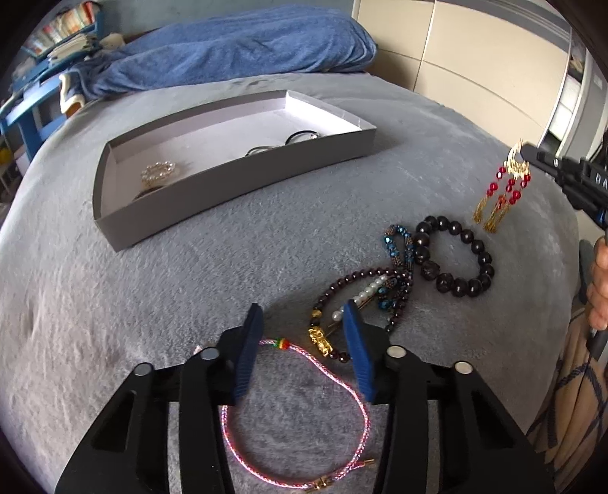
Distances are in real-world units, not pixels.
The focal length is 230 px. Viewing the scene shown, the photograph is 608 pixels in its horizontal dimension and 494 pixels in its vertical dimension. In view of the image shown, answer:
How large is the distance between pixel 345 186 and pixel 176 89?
0.68 meters

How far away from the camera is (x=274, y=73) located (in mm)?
722

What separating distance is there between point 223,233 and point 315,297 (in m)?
0.08

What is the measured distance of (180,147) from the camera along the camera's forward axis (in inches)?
9.66

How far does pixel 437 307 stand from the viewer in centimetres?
13.7

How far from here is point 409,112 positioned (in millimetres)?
463

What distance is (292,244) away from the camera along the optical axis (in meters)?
0.16

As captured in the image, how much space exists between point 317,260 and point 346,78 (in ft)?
2.98

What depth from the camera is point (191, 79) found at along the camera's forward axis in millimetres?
624

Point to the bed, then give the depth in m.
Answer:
(114, 323), 0.107 m

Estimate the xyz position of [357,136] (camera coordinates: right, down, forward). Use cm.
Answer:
(5.7, -12.2, 22.3)

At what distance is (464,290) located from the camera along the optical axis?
0.457ft

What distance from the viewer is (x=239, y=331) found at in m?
0.09

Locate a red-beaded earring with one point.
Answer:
(510, 189)

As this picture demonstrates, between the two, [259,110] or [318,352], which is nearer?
[318,352]

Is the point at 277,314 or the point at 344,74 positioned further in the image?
the point at 344,74

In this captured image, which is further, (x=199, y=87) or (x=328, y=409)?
(x=199, y=87)

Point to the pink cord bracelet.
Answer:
(326, 371)

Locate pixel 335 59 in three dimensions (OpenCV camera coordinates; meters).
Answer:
(0.129, -0.798, 0.726)

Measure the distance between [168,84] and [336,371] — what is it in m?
0.99
